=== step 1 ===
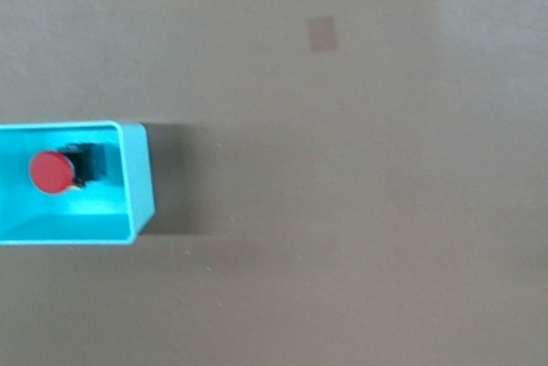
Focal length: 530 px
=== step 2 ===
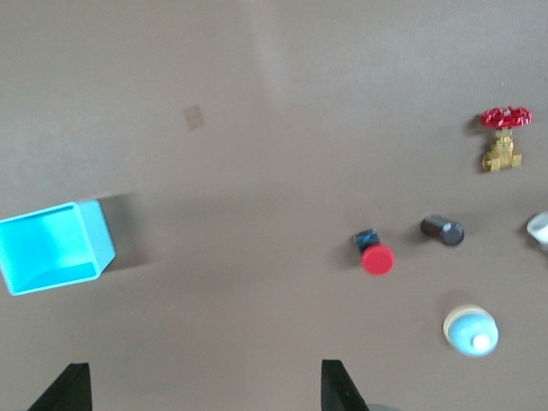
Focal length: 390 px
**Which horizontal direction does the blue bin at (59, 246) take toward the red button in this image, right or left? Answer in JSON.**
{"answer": "right"}

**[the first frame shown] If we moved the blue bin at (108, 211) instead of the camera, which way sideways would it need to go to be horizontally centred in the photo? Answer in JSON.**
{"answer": "right"}

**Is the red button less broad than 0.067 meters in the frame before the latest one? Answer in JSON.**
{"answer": true}

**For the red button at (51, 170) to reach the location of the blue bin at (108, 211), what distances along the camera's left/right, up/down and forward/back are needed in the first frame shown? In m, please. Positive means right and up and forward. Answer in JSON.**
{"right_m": 0.017, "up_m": -0.034, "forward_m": 0.088}

